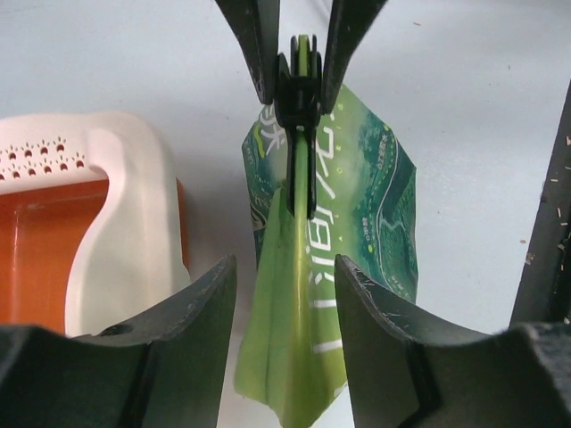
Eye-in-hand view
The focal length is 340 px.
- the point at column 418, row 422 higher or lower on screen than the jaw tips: Lower.
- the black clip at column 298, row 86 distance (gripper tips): 3.0 in.
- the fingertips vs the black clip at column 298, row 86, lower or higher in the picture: Lower.
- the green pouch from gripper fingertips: 1.6 in.
